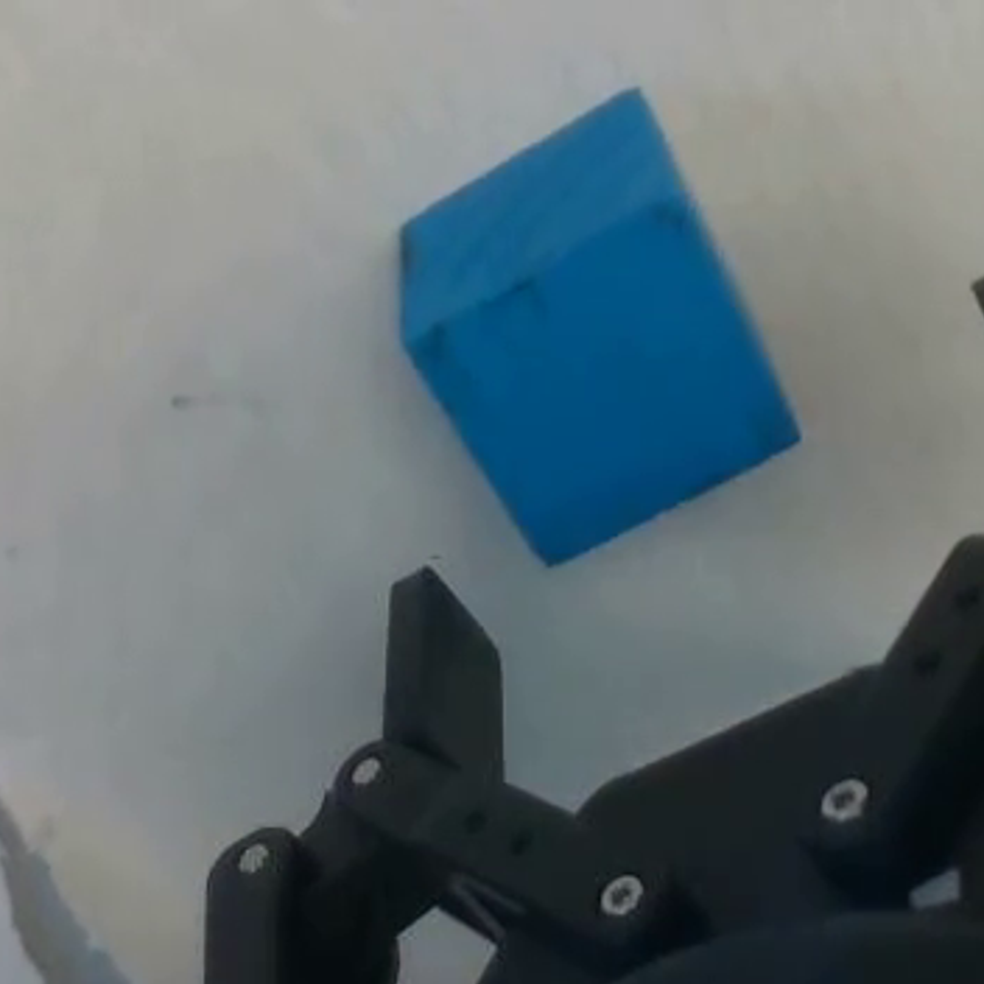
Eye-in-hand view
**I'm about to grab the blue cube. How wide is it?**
4.9 cm.

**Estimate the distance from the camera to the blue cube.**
26.5 cm.

